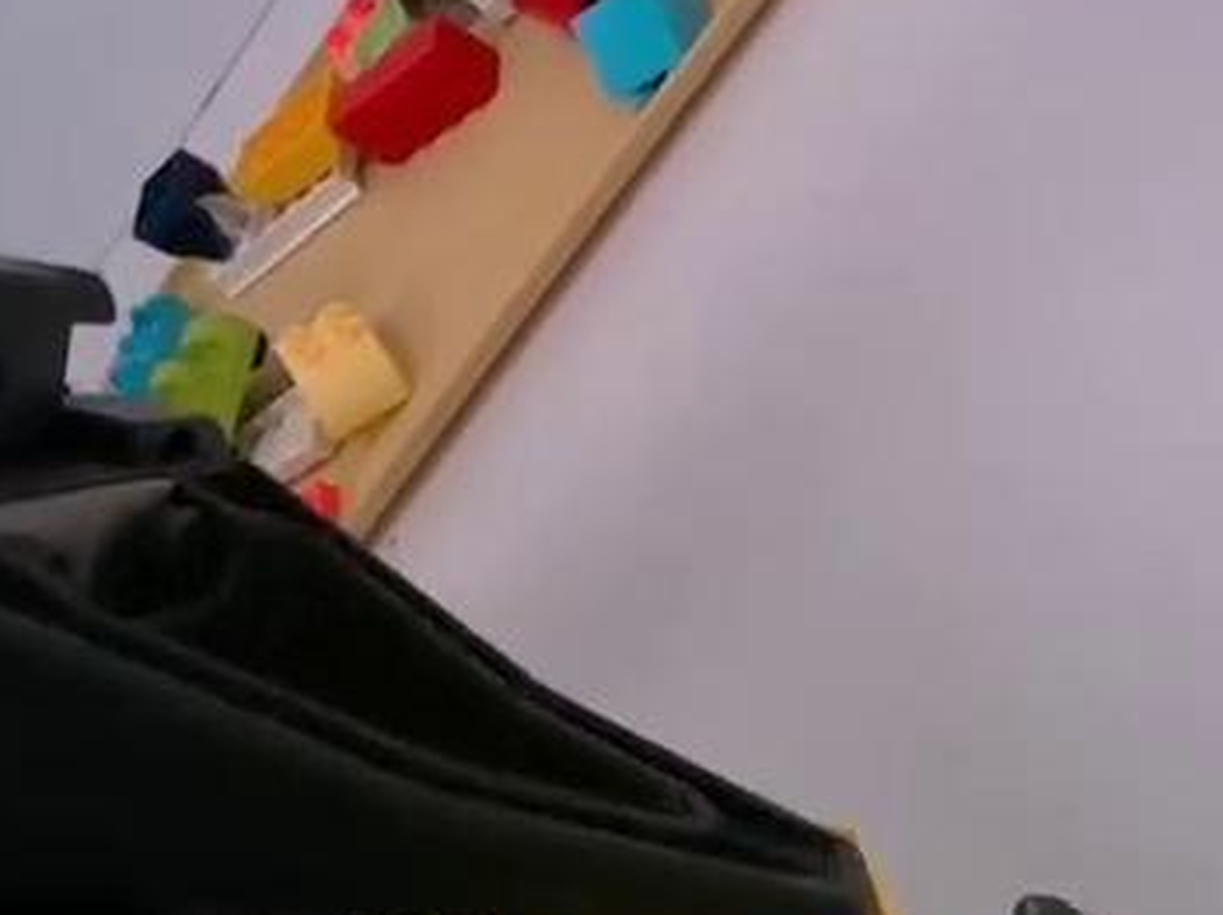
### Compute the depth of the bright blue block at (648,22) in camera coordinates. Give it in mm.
Estimated at 423 mm.

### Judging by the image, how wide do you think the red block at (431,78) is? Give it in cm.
That'd be about 3.5 cm.

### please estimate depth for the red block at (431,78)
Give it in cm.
Roughly 51.6 cm from the viewpoint.

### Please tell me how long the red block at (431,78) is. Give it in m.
I'd say 0.065 m.

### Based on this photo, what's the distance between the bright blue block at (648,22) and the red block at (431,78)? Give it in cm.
Around 12.4 cm.

